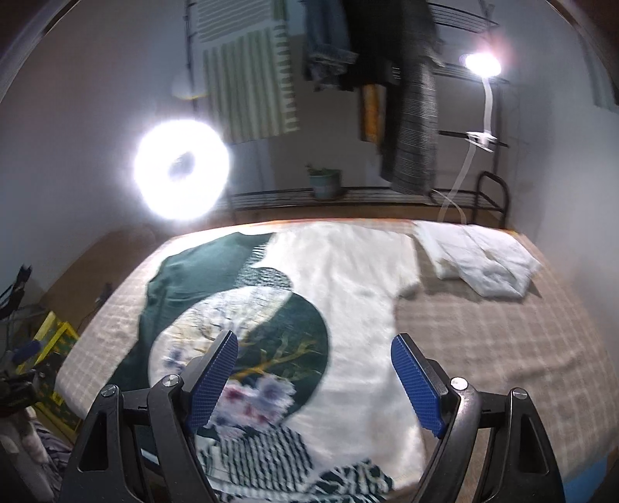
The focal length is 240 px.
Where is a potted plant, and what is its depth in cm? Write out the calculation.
Position in the image: (325, 180)
Opposite edges: (309, 182), (341, 179)
Size in the image = √((341 − 309)² + (182 − 179)²) = 32 px
Physical size ≈ 13.8 cm
Distance from the camera = focal length × physical size / size in the image = 240 × 13.8 / 32 = 103.5 cm
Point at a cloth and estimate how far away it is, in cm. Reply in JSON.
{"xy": [488, 259], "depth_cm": 39.7}
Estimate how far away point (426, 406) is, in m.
0.07
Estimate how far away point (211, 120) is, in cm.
84.4
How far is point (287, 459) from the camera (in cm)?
19.8
